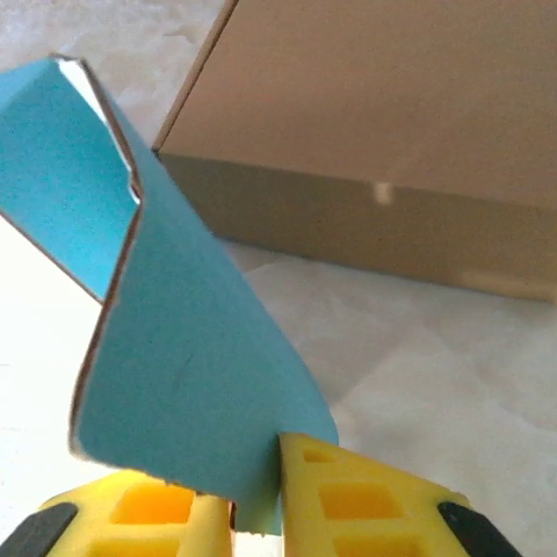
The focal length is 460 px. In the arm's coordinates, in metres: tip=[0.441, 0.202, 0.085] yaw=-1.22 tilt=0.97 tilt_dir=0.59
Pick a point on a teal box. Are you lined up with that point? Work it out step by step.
Teal box: pixel (192, 380)
Going straight down, the gripper lands at: (258, 455)
Error right in the image ≈ 0.003 m
Error up in the image ≈ 0.005 m
Image right, in the arm's axes = (cos(yaw), sin(yaw)) = (cos(-1.22), sin(-1.22)) = (0.344, -0.939)
Image up, in the arm's axes = (-sin(yaw), cos(yaw)) = (0.939, 0.344)
Move = error right × image right + error up × image up = 0.003 × (0.344, -0.939) + 0.005 × (0.939, 0.344) = (0.006, -0.001) m
New position = tip + move = (0.441, 0.202) + (0.006, -0.001) = (0.447, 0.201) m
Distance to move = √(0.006² + (-0.001)²) = 0.006 m
Lined up (within 0.02 m)? 0.006 < 0.02, so yes
